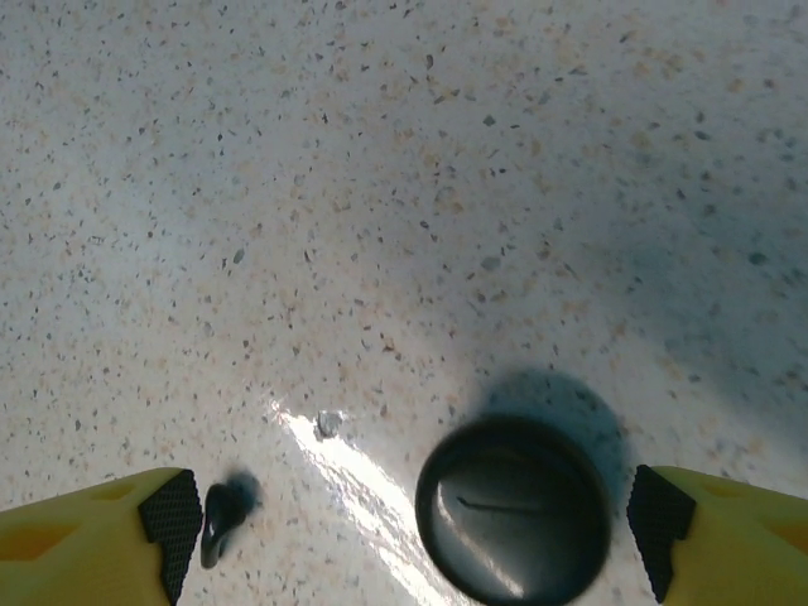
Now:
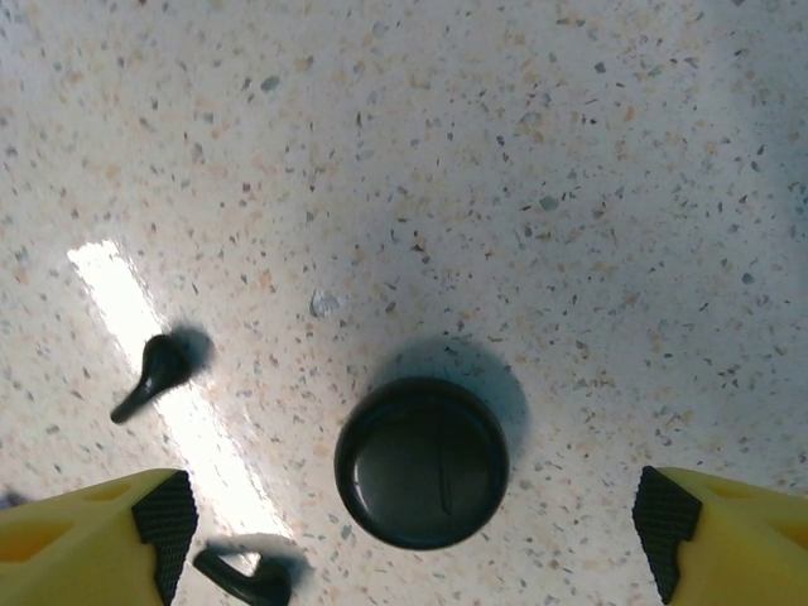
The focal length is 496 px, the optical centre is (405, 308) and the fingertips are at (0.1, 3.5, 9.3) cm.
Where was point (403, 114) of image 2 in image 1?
[337, 237]
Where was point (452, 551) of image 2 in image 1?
out of view
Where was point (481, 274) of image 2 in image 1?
[452, 354]
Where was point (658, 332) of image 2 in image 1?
[669, 356]
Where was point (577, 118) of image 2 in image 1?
[486, 174]
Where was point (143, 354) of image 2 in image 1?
[206, 504]
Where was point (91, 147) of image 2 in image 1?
[146, 349]
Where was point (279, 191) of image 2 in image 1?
[268, 337]
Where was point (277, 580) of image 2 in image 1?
out of view
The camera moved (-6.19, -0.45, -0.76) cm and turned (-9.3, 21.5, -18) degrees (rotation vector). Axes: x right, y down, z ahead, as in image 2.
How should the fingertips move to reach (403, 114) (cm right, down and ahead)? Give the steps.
Match in image 1: (337, 237)
Lens distortion: small
With the camera's turn undone = (337, 237) rotated by (9.3, -21.5, 18) degrees = (168, 84)
Disparity in x = 168 - 403 = -235 px
Pixels from centre = 168 - 405 = -237 px
Depth = (focal length * move right - pixels from centre * move ahead) / disparity = (496 * (-6.19) - (-237) * (-0.76)) / (-235) = (-3070.24 - 180.12) / (-235) = -3250.36 / (-235) = 13.8 cm
Right of the camera = (x - centre x) * depth / focal length = (403 - 405) * 13.8 / 496 = -0.1 cm
Down from the camera = (y - centre y) * depth / focal length = (114 - 308) * 13.8 / 496 = -5.4 cm
Offset = (right, down, depth) - fingertips = (-0.1, -5.4, 13.8) - (0.1, 3.5, 9.3) = (-0.2, -8.9, 4.5) cm
Between the fingers? no
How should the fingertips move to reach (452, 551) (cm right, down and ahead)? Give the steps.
Match in image 1: out of view, so can't triangulate
Depth ~ 15.6 cm
Right of the camera = (x - centre x) * depth / focal length = (452 - 405) * 15.6 / 496 = 1.5 cm
Down from the camera = (y - centre y) * depth / focal length = (551 - 308) * 15.6 / 496 = 7.6 cm
Offset = (right, down, depth) - fingertips = (1.5, 7.6, 15.6) - (0.1, 3.5, 9.3) = (1.4, 4.1, 6.3) cm
Between the fingers? no
